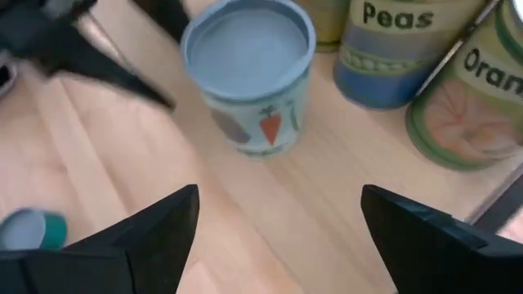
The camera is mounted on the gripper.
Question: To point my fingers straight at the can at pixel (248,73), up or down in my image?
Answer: Nudge it up.

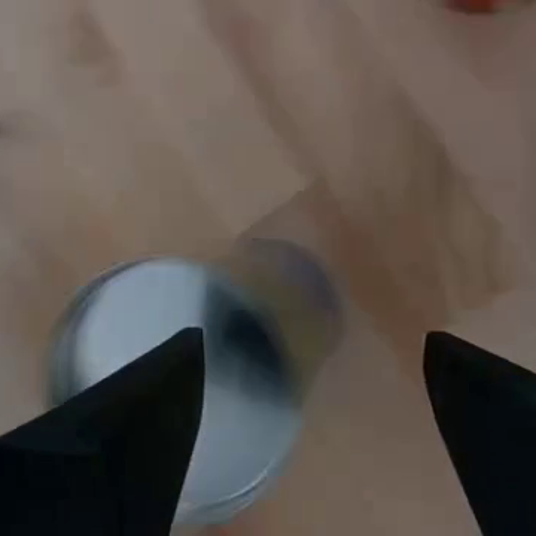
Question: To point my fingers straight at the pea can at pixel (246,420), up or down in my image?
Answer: Nudge it down.

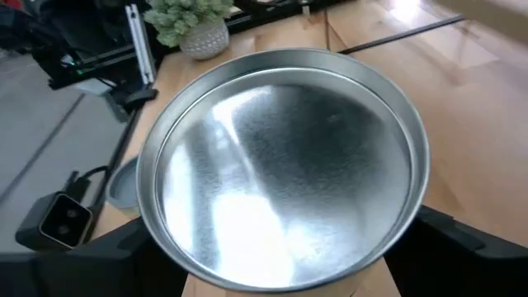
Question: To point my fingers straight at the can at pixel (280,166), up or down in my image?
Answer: Nudge it up.

